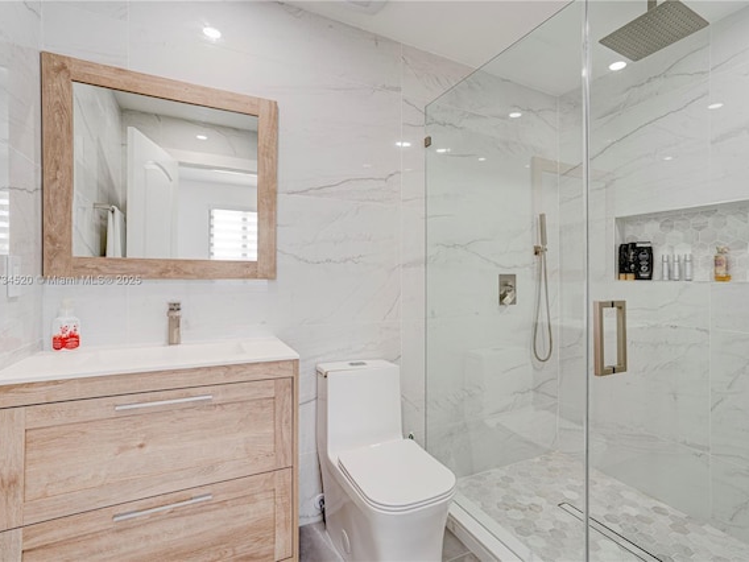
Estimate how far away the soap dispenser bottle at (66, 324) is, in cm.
145.9
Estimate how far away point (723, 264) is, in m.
1.32
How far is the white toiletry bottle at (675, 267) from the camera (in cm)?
140.6
